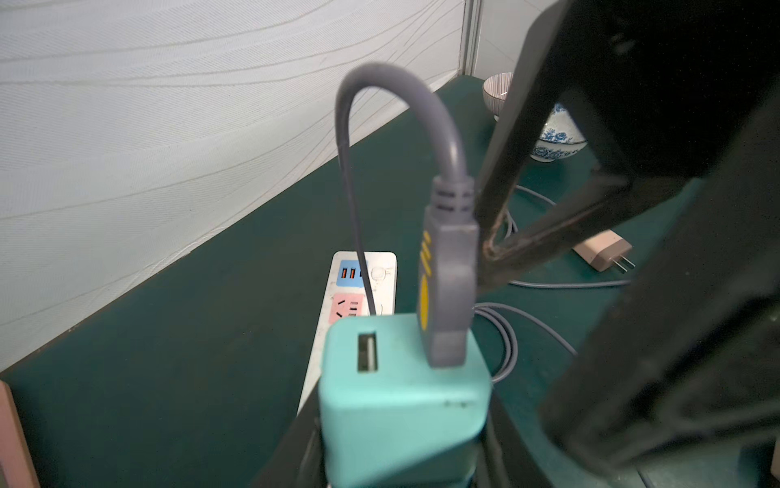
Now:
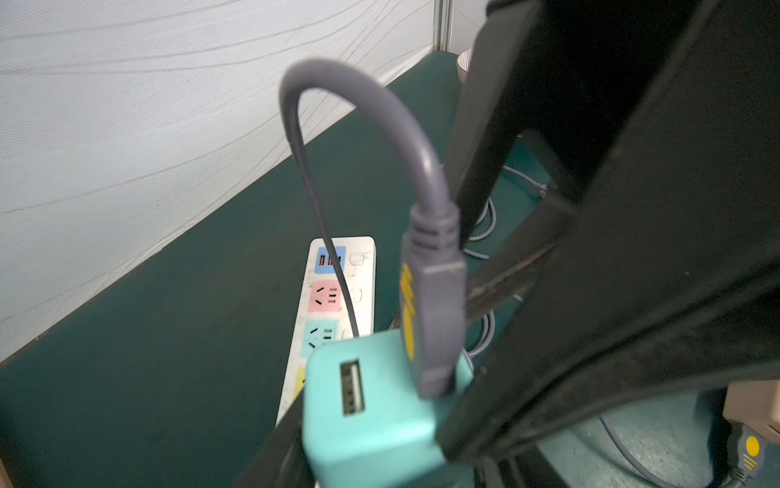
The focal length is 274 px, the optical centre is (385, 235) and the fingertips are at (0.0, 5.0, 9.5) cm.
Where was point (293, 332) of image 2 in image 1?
[313, 343]
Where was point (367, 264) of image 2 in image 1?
[389, 280]
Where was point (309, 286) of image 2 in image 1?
[330, 297]
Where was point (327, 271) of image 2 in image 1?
[349, 284]
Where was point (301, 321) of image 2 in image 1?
[321, 332]
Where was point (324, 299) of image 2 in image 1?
[345, 312]
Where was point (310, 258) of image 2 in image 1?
[332, 270]
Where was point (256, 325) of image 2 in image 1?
[276, 332]
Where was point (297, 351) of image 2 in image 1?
[316, 363]
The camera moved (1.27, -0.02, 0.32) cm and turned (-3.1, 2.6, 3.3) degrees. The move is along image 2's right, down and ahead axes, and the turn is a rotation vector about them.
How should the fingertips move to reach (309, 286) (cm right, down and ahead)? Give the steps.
Same point in image 1: (330, 297)
Lens distortion: small
With the camera's turn undone = (330, 297) rotated by (3.1, -2.6, -3.3) degrees = (321, 286)
Parallax in x = 321 - 309 = 12 px
Pixels from centre = 321 - 385 = -64 px
Depth = (focal length * move right - pixels from centre * move ahead) / parallax = (274 * 1.27 - (-64) * 0.32) / 12 = (347.98 - (-20.48)) / 12 = 368.46 / 12 = 30.7 cm
Right of the camera ≈ -8.6 cm
Down from the camera ≈ 5.3 cm
From the fingertips = (right, down, depth) - fingertips = (-8.6, 5.3, 30.7) - (0.0, 5.0, 9.5) = (-8.6, 0.3, 21.2) cm
Is that point where the fingertips would close? no
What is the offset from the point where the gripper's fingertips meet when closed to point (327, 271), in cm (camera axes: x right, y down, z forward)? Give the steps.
Same point in image 1: (349, 284)
Lens distortion: small
With the camera's turn undone = (349, 284) rotated by (3.1, -2.6, -3.3) degrees = (339, 271)
Parallax in x = 339 - 327 = 12 px
Pixels from centre = 339 - 385 = -46 px
Depth = (focal length * move right - pixels from centre * move ahead) / parallax = (274 * 1.27 - (-46) * 0.32) / 12 = (347.98 - (-14.72)) / 12 = 362.7 / 12 = 30.2 cm
Right of the camera ≈ -6.5 cm
Down from the camera ≈ 3.7 cm
From the fingertips = (right, down, depth) - fingertips = (-6.5, 3.7, 30.2) - (0.0, 5.0, 9.5) = (-6.5, -1.3, 20.7) cm
Is that point where the fingertips would close? no
